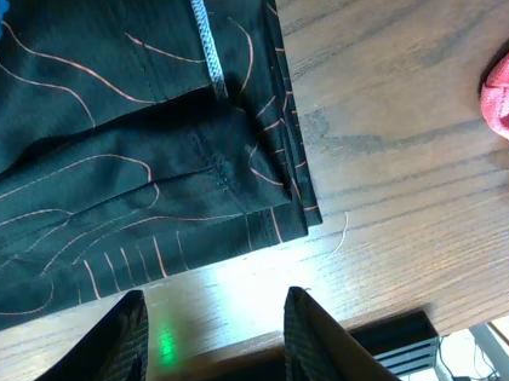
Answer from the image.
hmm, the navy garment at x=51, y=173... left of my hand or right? left
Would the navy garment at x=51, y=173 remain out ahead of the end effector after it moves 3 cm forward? yes
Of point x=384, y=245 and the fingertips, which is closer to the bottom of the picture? the fingertips
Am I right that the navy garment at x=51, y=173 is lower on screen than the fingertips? no
